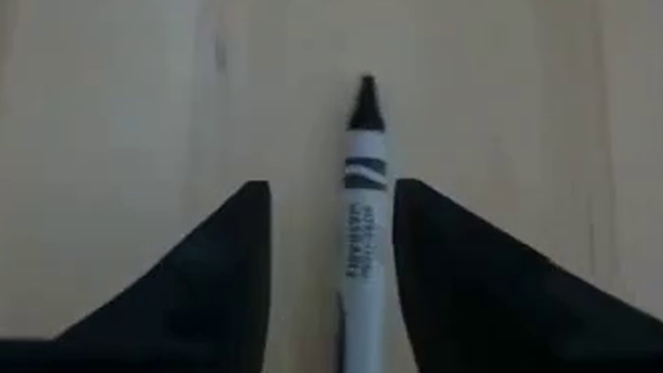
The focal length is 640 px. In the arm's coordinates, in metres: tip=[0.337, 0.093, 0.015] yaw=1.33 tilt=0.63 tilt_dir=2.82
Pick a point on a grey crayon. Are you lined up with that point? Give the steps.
Grey crayon: pixel (356, 272)
Where the gripper would land if lowered vertically: (320, 217)
Offset right in the picture ~ 0.005 m
Offset up in the picture ~ -0.011 m
Picture right, in the arm's axes = (cos(yaw), sin(yaw)) = (cos(1.33), sin(1.33)) = (0.238, 0.971)
Picture up, in the arm's axes = (-sin(yaw), cos(yaw)) = (-0.971, 0.238)
Move = offset right * picture right + offset up * picture up = 0.005 * (0.238, 0.971) + (-0.011) * (-0.971, 0.238) = (0.012, 0.002) m
New position = tip + move = (0.337, 0.093) + (0.012, 0.002) = (0.349, 0.095) m
Length of the move = sqrt(0.012**2 + 0.002**2) = 0.012 m
Lined up (within 0.02 m)? 0.012 < 0.02, so yes
